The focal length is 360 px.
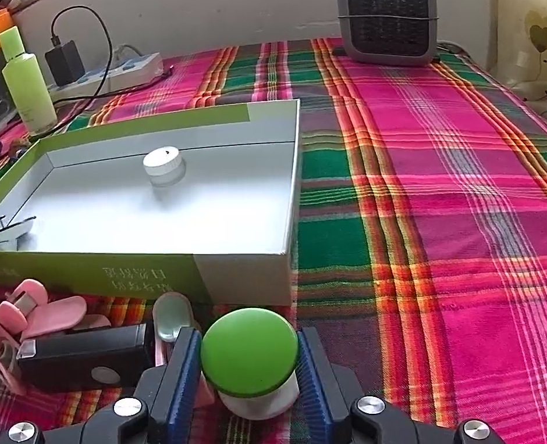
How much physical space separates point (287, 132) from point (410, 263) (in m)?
0.136

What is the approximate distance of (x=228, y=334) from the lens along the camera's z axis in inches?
4.52

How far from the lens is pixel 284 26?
574mm

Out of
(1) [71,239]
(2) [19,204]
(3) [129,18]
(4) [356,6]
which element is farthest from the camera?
(3) [129,18]

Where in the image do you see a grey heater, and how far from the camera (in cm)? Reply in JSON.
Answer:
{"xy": [389, 13], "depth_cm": 34.6}

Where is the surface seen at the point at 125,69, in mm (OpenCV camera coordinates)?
(-204, -221, 444)

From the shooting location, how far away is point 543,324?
0.131 metres

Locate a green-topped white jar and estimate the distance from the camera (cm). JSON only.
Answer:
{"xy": [251, 365], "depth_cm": 10.7}

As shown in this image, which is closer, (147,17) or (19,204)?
(19,204)

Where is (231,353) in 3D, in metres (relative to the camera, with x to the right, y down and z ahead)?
(-0.013, 0.042, 0.110)

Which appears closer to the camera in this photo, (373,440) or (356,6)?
(373,440)

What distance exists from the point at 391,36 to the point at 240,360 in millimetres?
395

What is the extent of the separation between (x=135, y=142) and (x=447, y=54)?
17.28 inches

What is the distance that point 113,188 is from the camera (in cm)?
25.4

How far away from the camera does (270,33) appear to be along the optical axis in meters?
0.584

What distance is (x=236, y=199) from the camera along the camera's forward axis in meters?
0.222

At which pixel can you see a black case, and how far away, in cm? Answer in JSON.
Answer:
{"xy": [83, 363], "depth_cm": 12.2}

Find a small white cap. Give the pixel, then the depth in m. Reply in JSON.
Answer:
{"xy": [163, 163], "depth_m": 0.232}

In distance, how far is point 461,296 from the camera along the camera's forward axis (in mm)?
152

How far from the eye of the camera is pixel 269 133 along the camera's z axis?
0.260 metres

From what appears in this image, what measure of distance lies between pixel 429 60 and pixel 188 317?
404 millimetres
